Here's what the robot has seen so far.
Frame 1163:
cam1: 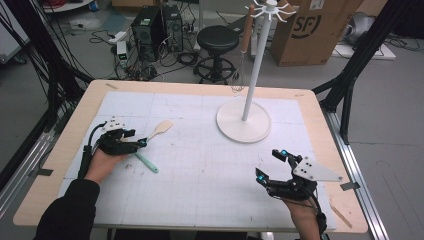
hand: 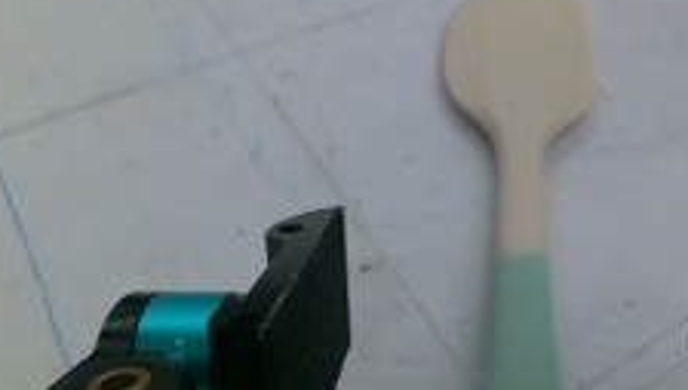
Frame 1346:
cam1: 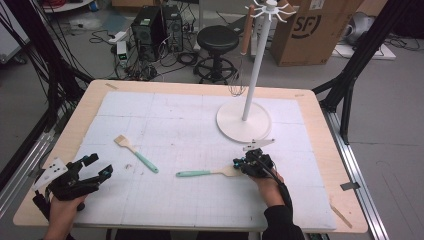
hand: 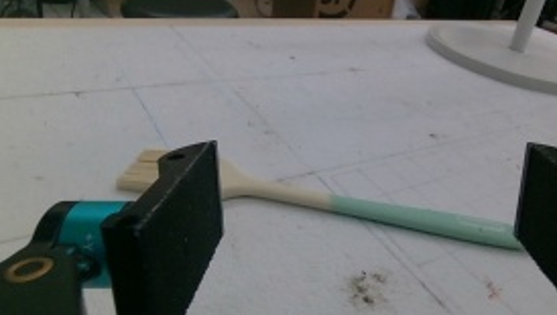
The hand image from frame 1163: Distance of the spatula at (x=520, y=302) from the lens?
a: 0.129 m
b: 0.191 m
a
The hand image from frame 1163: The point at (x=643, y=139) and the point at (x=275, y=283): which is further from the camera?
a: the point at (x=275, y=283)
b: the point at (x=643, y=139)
b
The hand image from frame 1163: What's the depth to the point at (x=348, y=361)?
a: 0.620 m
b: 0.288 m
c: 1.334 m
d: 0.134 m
d
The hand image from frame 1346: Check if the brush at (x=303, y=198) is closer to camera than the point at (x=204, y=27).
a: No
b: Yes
b
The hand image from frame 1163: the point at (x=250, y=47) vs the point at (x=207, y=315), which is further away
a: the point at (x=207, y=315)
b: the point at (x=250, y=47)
b
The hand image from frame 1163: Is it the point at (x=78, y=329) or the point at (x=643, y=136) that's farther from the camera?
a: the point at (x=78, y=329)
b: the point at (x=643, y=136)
b
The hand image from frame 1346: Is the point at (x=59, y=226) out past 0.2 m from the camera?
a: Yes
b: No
b
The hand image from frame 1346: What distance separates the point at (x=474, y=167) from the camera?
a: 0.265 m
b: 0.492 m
a
